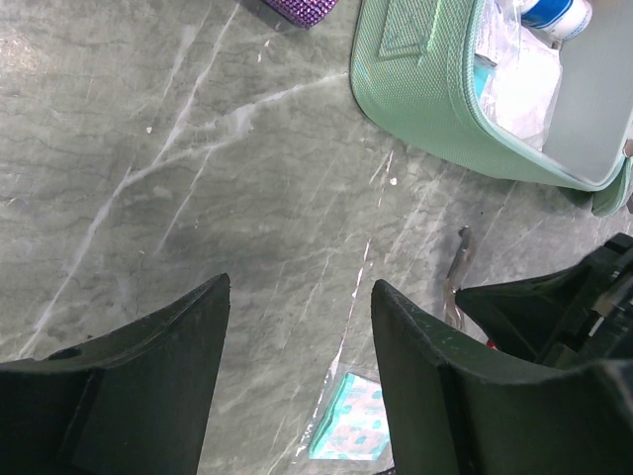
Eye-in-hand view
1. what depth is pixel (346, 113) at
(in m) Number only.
0.237
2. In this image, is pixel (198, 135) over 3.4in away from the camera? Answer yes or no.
yes
